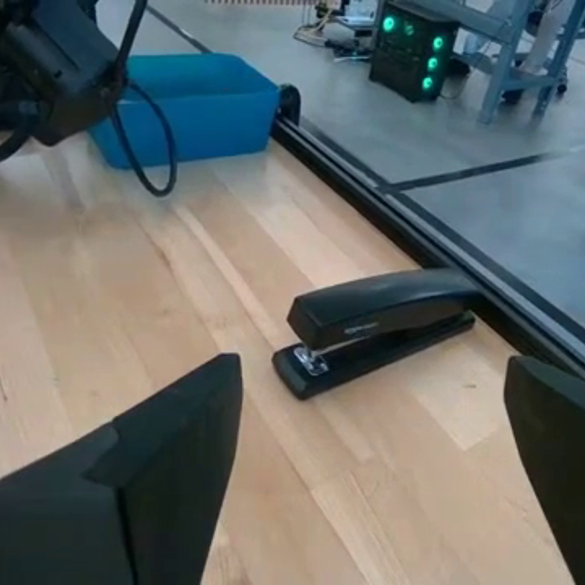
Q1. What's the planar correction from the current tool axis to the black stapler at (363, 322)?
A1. right: 8 millimeters; down: 75 millimeters

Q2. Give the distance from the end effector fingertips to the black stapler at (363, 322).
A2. 209 millimeters

